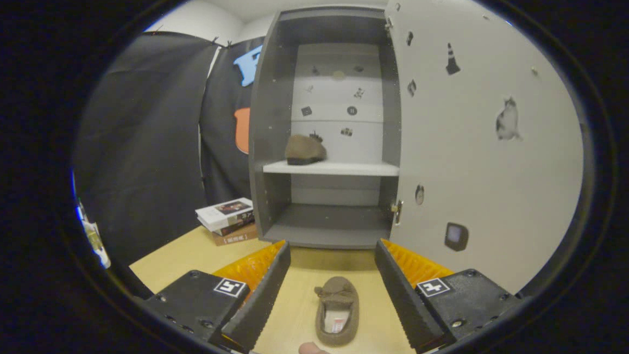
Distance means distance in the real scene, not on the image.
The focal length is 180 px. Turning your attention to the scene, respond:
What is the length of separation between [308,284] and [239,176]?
69.5 centimetres

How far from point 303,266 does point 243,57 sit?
131.4 cm

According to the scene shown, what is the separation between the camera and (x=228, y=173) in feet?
2.83

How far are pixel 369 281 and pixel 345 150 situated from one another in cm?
52.4

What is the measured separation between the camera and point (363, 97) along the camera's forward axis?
593 millimetres

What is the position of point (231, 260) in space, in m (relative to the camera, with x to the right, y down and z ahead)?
(-0.287, 0.320, 0.472)

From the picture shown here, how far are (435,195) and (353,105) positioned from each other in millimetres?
525

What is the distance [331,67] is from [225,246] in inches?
35.84

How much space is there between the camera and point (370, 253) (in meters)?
0.53

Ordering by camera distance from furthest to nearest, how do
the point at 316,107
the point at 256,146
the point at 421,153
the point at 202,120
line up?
the point at 202,120 → the point at 316,107 → the point at 256,146 → the point at 421,153

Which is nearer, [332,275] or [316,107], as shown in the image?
[332,275]

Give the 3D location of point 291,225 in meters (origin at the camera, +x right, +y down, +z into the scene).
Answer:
(-0.071, 0.168, 0.506)

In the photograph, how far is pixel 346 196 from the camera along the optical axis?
0.67 m

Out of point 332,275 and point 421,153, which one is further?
point 332,275

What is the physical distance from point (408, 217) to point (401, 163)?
0.14 meters

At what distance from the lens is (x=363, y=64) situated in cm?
56.0

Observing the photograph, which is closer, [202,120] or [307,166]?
[307,166]

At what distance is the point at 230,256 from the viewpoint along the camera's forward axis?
49.3cm

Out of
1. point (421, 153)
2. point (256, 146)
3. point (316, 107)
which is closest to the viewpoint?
point (421, 153)

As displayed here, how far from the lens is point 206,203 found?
0.89m

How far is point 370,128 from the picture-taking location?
0.61 meters

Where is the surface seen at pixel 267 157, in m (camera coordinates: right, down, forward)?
(-0.132, -0.062, 0.474)

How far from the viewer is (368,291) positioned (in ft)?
1.15
